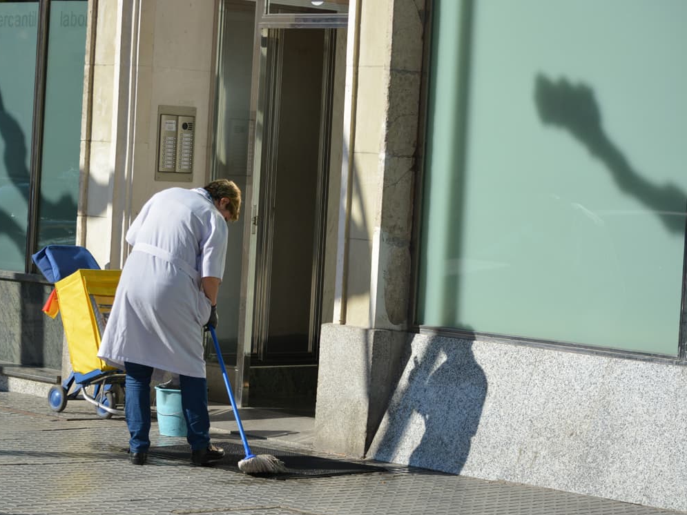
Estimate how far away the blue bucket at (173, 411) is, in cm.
1792.2
